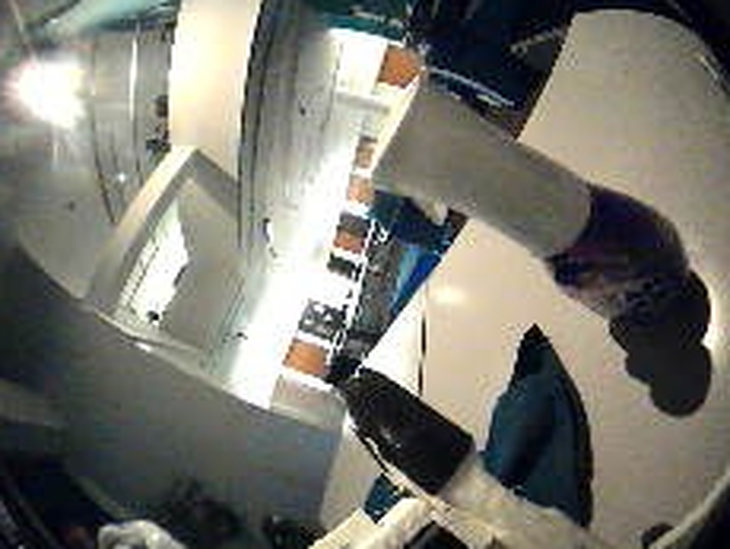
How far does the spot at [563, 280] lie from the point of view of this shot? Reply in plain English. Around 0.4 ft.
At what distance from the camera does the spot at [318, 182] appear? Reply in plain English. It's 20.0 ft away.
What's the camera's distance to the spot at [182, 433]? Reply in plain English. Roughly 5.1 ft from the viewpoint.
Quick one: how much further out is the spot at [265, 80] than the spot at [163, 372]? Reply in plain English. The spot at [265, 80] sits 3.3 ft further back.
